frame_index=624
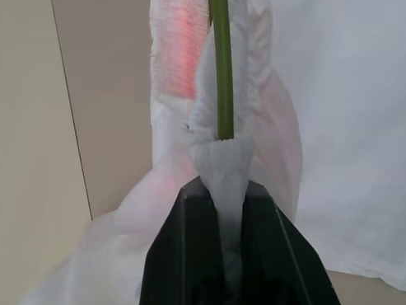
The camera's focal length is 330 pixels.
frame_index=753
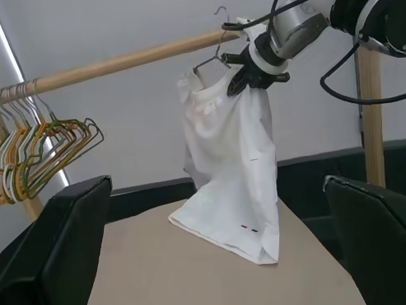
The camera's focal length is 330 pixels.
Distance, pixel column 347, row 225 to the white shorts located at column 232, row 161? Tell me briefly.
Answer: Close to 20.4 inches.
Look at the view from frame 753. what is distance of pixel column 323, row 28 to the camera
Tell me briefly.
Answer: Somewhere near 16.5 inches.
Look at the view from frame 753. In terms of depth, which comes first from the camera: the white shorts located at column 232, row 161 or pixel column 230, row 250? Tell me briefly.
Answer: Closer: pixel column 230, row 250
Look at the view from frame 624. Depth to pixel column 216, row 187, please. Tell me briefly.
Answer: The camera is 2.7 inches from pixel column 216, row 187.
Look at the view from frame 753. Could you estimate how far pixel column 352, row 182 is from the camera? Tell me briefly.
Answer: Its depth is about 3.6 inches.
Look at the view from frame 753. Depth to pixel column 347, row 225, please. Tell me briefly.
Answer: I'd say 3.7 inches.
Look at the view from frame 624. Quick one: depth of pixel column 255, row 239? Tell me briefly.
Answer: Maybe 2.5 inches.
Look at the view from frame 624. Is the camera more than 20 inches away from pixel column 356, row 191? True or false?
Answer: false
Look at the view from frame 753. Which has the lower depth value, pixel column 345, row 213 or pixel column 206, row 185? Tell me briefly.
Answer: It's pixel column 345, row 213.
